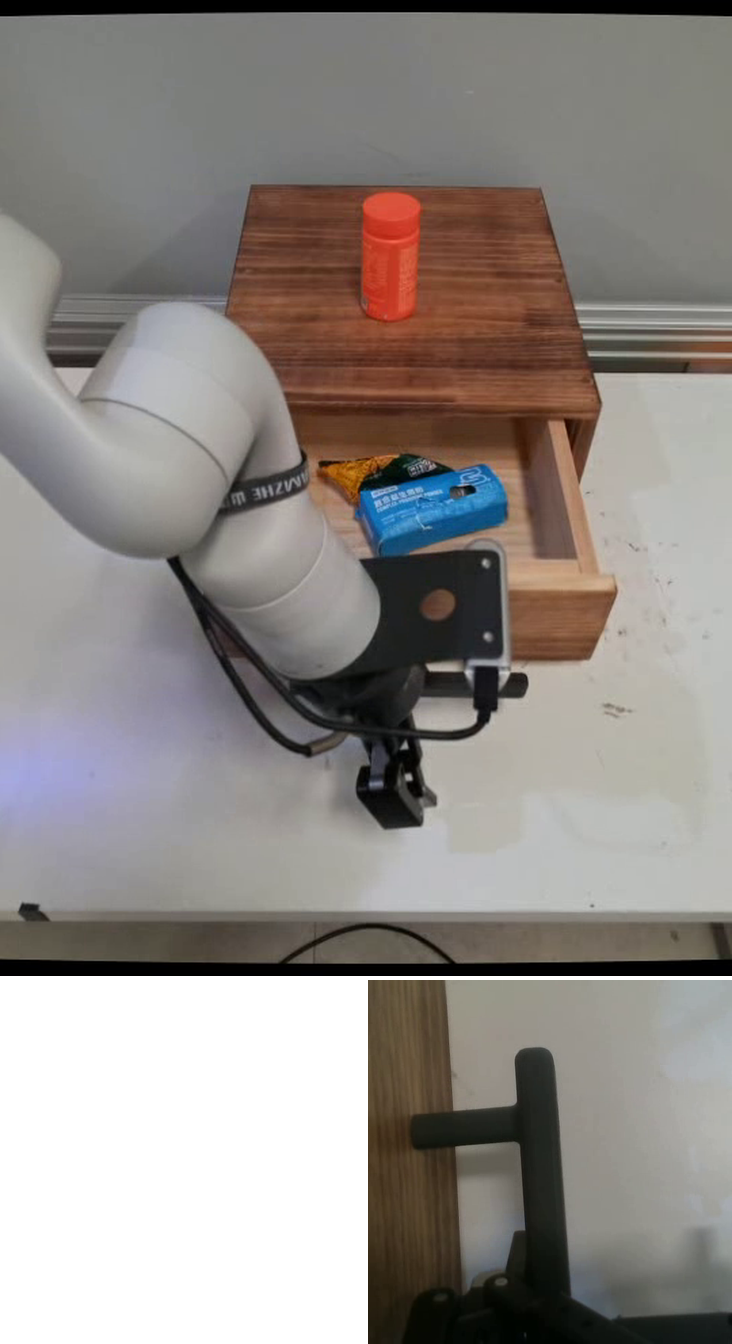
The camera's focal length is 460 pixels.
(1) Work out how far the spot at (661, 1274) is from the camera's viewpoint.
A. 23.0 cm B. 14.5 cm
Solution: A
(2) Work out how far the spot at (527, 1018) is from the camera's viewpoint.
A. 49.2 cm B. 24.6 cm C. 6.2 cm D. 12.3 cm
Solution: B
(3) Work out how far the spot at (481, 1072) is from the camera's viewpoint.
A. 11.7 cm B. 17.0 cm C. 24.7 cm
Solution: C
(4) Work out how far the black drawer handle at (536, 1170) is from the camera's viewpoint.
A. 70.1 cm B. 6.9 cm C. 15.0 cm D. 32.4 cm
Solution: C
(5) Work out how far the spot at (632, 1041) is from the camera's viewpoint.
A. 13.0 cm B. 24.0 cm
Solution: B
(6) Work out how far the spot at (545, 1167) is from the camera's viewpoint.
A. 8.5 cm B. 26.4 cm C. 46.5 cm D. 15.0 cm
Solution: D
(7) In this photo, does the spot at (720, 1081) lie less than 11 cm from the point the shot was taken from?
A. Yes B. No
Solution: B
